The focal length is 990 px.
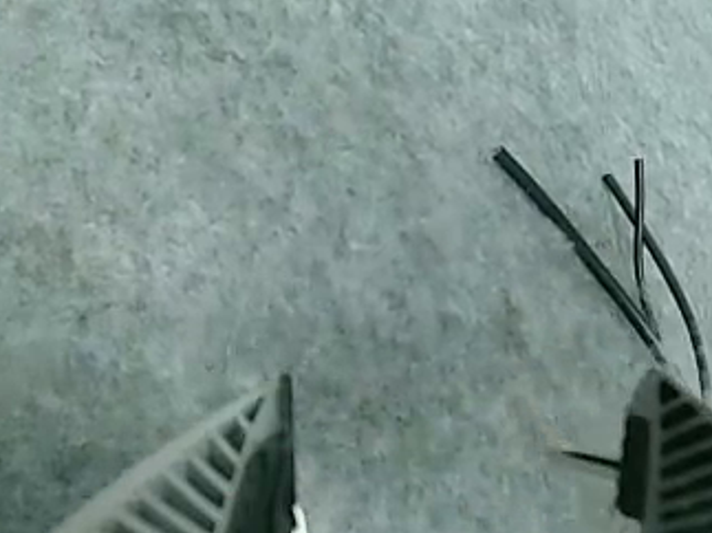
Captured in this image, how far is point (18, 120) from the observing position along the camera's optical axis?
0.213 meters

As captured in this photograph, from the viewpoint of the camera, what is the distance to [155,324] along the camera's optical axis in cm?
22.0

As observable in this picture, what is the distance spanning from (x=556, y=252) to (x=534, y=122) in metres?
0.056

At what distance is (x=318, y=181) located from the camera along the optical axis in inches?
10.85

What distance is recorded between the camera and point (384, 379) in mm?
267

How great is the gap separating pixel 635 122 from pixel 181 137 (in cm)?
26.8

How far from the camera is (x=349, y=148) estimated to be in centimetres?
29.1

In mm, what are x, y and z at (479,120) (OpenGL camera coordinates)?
(44, 52, -351)

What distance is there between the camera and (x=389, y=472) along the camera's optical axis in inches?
10.11

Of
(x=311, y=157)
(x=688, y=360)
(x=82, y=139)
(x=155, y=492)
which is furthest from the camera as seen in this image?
(x=688, y=360)

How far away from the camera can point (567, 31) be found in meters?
0.430

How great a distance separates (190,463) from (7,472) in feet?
0.318

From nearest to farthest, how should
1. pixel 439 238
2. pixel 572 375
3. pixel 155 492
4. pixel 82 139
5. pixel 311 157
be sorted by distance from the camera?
1. pixel 155 492
2. pixel 82 139
3. pixel 311 157
4. pixel 439 238
5. pixel 572 375

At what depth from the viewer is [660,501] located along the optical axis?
0.312 ft

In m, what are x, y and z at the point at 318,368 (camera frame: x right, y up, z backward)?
(-0.009, -0.026, -0.251)

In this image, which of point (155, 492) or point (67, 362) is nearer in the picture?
point (155, 492)

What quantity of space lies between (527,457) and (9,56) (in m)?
0.184

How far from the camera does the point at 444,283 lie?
301 millimetres

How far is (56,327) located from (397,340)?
103mm

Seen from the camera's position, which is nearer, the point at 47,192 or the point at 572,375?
the point at 47,192

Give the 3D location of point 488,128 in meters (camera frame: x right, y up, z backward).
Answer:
(0.047, 0.049, -0.352)

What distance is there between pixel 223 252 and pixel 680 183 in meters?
0.288
